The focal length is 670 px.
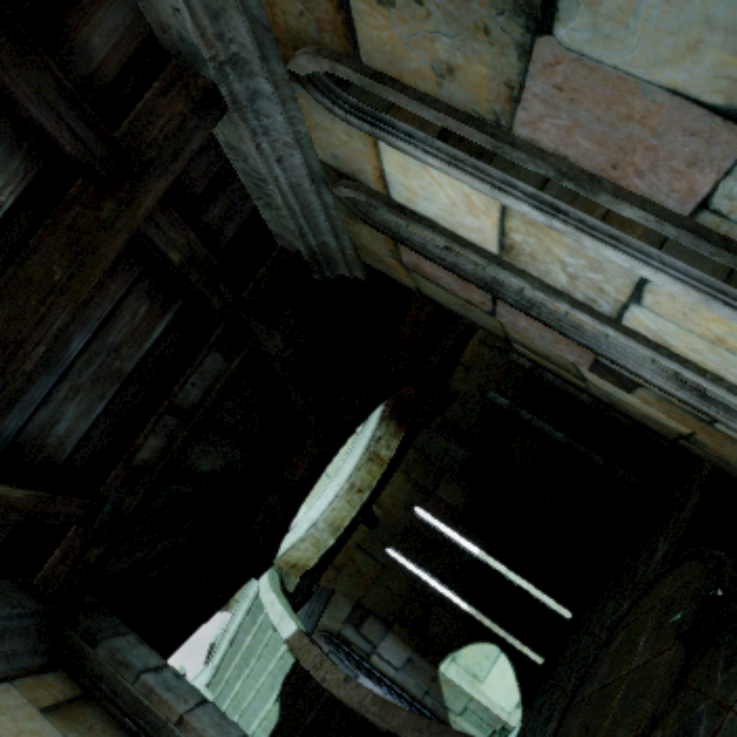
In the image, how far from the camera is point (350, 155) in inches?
129

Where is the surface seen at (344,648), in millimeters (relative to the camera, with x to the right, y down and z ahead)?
(-483, 5369, 12700)

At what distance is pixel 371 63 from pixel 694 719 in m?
5.50

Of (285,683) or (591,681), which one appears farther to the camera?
(591,681)

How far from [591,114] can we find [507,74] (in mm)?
283

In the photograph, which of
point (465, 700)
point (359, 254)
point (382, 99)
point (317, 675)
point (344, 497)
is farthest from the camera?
point (465, 700)

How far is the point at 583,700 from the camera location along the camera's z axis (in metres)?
8.57

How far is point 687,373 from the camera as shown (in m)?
3.01

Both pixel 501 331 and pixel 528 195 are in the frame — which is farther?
pixel 501 331

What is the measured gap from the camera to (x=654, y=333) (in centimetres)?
298

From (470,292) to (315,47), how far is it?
1.71 m

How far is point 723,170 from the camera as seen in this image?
1.90m

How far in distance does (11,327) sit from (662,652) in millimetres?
6926

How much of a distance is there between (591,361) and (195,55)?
2477 millimetres

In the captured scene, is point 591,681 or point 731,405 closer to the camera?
point 731,405

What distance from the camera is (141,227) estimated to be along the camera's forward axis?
10.4 feet

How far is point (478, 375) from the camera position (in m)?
12.2

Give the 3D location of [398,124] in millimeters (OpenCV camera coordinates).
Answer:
(117, -984, 2745)

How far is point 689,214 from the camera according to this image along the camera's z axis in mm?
2147

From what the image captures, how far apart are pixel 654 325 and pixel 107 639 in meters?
3.79

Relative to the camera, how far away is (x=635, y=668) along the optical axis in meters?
7.45

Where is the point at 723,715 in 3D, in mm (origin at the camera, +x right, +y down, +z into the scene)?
(2599, 2553, 4976)

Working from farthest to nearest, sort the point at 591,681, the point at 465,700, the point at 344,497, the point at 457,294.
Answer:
1. the point at 465,700
2. the point at 344,497
3. the point at 591,681
4. the point at 457,294
